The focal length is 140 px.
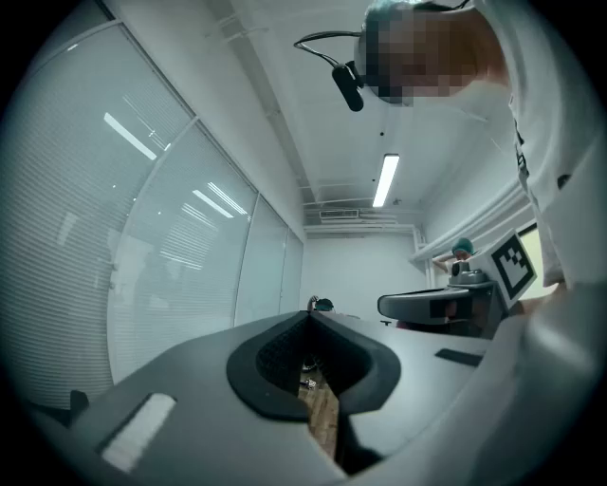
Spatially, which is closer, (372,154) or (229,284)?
(229,284)

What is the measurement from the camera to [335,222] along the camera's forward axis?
3.498m

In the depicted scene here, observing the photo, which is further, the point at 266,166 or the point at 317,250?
the point at 317,250

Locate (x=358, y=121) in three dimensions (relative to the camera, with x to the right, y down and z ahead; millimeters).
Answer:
(810, -1796, 1699)

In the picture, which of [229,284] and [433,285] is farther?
[433,285]

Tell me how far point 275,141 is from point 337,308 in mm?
3684

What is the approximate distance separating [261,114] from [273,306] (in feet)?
9.701

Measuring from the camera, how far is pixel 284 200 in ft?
8.354

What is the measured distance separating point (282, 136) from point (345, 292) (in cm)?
354.9

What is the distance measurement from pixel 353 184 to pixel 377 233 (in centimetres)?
156.2

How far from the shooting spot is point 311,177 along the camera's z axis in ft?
9.194

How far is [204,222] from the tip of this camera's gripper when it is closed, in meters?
1.285

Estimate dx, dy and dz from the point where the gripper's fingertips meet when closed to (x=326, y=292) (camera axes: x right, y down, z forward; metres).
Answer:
(0.545, 1.175, 3.212)

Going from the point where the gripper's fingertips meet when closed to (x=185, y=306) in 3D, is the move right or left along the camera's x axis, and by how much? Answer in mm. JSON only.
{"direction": "left", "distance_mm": 885}

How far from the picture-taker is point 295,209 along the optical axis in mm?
3148

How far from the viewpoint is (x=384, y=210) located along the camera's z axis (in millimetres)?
3327

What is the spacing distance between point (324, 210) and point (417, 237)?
95.77 inches

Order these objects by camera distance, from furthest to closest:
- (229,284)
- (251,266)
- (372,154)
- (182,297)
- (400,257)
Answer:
1. (400,257)
2. (372,154)
3. (251,266)
4. (229,284)
5. (182,297)

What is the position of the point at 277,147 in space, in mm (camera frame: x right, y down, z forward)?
(-468, -1680, 2262)

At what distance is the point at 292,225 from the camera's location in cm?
295.1

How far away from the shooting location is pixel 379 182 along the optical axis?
2003 mm

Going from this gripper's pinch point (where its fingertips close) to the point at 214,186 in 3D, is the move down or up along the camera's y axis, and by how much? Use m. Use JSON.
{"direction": "up", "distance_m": 0.563}

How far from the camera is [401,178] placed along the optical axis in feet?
8.122

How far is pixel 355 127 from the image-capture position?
1797 mm

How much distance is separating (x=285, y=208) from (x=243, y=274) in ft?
5.119

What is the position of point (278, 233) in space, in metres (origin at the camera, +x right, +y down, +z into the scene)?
(-0.426, -0.134, 2.375)

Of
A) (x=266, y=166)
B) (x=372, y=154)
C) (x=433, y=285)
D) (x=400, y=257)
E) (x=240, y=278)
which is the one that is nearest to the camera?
(x=240, y=278)
